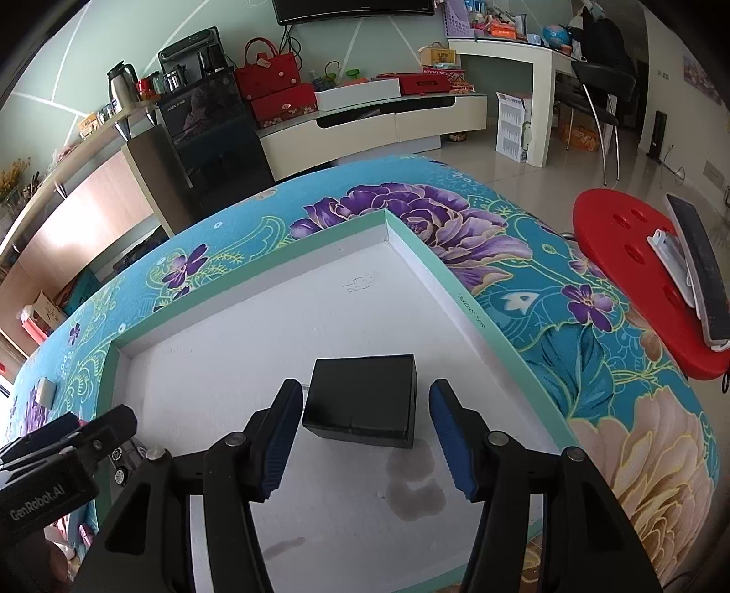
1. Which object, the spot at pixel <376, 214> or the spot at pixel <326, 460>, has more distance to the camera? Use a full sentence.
From the camera's viewpoint, the farther of the spot at pixel <376, 214> and the spot at pixel <326, 460> is the spot at pixel <376, 214>.
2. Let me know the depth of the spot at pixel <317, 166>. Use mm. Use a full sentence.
The camera is separated from the spot at pixel <317, 166> by 1268 mm.
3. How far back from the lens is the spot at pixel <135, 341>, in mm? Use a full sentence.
The scene depth at the spot at pixel <135, 341> is 199 mm.
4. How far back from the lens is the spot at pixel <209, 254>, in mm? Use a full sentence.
The photo places the spot at pixel <209, 254> at a depth of 272 mm.
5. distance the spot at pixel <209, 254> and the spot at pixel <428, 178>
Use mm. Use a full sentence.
The real-world distance between the spot at pixel <209, 254> and the spot at pixel <428, 178> is approximately 266 mm.
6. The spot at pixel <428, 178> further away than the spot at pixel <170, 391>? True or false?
true
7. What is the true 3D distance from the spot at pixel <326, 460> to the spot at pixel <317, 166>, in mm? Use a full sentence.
The distance of the spot at pixel <326, 460> from the spot at pixel <317, 166> is about 1419 mm.
